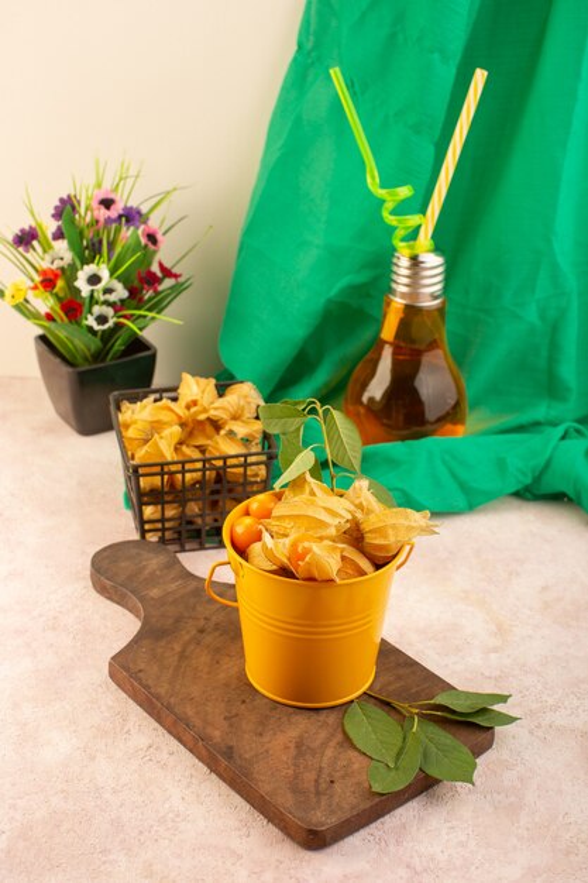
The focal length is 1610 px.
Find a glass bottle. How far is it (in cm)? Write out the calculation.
Position in the image: (409, 363)
Edge pixels: (399, 440), (422, 254)
Apparent size = sqrt((422 - 399)^2 + (440 - 254)^2) = 187 px
Actual size: about 14.1 cm
Distance = focal length * actual size / apparent size = 1610 * 14.1 / 187 = 121.4 cm
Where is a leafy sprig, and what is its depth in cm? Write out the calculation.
Position in the image: (420, 737)
Edge pixels: (357, 748), (519, 718)
Apparent size = sqrt((519 - 357)^2 + (748 - 718)^2) = 165 px
Actual size: about 9.4 cm
Distance = focal length * actual size / apparent size = 1610 * 9.4 / 165 = 91.7 cm
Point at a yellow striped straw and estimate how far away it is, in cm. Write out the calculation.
Position in the image: (453, 154)
Edge pixels: (420, 241), (481, 68)
Apparent size = sqrt((481 - 420)^2 + (241 - 68)^2) = 183 px
Actual size: about 13.5 cm
Distance = focal length * actual size / apparent size = 1610 * 13.5 / 183 = 118.8 cm
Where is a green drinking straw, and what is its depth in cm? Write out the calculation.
Position in the image: (374, 179)
Edge pixels: (330, 68), (416, 253)
Apparent size = sqrt((416 - 330)^2 + (253 - 68)^2) = 204 px
Actual size: about 14.9 cm
Distance = focal length * actual size / apparent size = 1610 * 14.9 / 204 = 117.6 cm
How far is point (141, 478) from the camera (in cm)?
109.8
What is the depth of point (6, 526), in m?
1.136
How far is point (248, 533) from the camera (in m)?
0.939
